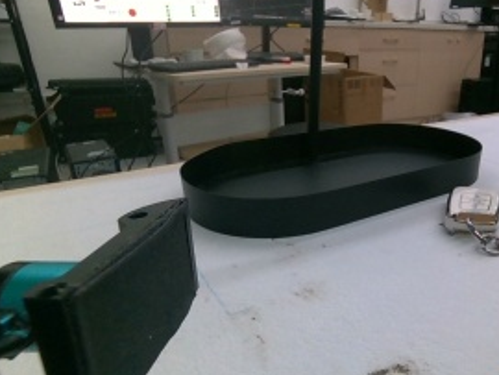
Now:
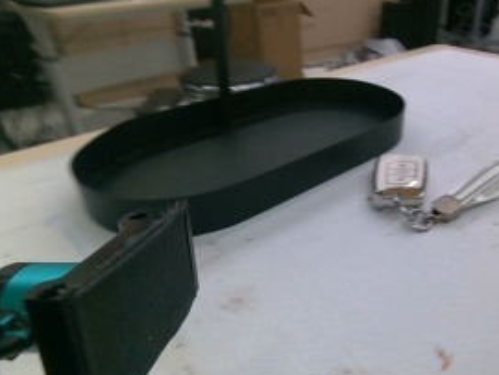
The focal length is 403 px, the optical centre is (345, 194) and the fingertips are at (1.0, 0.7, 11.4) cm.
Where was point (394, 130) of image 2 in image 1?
[469, 168]
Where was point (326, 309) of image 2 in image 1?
[393, 308]
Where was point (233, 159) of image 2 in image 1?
[314, 184]
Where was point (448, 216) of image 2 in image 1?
out of view
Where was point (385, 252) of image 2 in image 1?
[455, 268]
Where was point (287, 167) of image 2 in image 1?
[365, 185]
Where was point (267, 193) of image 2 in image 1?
[343, 209]
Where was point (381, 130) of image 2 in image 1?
[455, 166]
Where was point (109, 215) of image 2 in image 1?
[206, 214]
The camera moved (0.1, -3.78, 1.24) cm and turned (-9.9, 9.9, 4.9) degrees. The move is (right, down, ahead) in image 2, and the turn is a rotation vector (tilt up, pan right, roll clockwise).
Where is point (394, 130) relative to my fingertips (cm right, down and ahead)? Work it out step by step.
In image 1: (469, 168)
Lens distortion: small
With the camera's turn undone = (469, 168) rotated by (9.9, -9.9, -4.9) degrees = (393, 91)
Disparity in y = 91 - 130 = -39 px
Pixels from centre = 91 - 194 = -103 px
Depth = (focal length · move down - pixels from centre · move ahead) / disparity = (403 · (-3.78) - (-103) · 1.24) / (-39) = (-1523.34 - (-127.72)) / (-39) = -1395.62 / (-39) = 35.8 cm
Right of the camera = (x - centre x) · depth / focal length = (394 - 345) · 35.8 / 403 = 4.4 cm
Down from the camera = (y - centre y) · depth / focal length = (130 - 194) · 35.8 / 403 = -5.7 cm
From the fingertips = (right, down, depth) - fingertips = (4.4, -5.7, 35.8) - (1.0, 0.7, 11.4) = (3.4, -6.4, 24.4) cm
Between the fingers? no
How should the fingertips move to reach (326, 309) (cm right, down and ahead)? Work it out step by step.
In image 1: (393, 308)
Lens distortion: small
With the camera's turn undone = (393, 308) rotated by (9.9, -9.9, -4.9) degrees = (329, 234)
Disparity in y = 234 - 309 = -75 px
Pixels from centre = 234 - 194 = 40 px
Depth = (focal length · move down - pixels from centre · move ahead) / disparity = (403 · (-3.78) - 40 · 1.24) / (-75) = (-1523.34 - 49.6) / (-75) = -1572.94 / (-75) = 21.0 cm
Right of the camera = (x - centre x) · depth / focal length = (326 - 345) · 21.0 / 403 = -1.0 cm
Down from the camera = (y - centre y) · depth / focal length = (309 - 194) · 21.0 / 403 = 6.0 cm
From the fingertips = (right, down, depth) - fingertips = (-1.0, 6.0, 21.0) - (1.0, 0.7, 11.4) = (-2.0, 5.3, 9.6) cm
Between the fingers? no
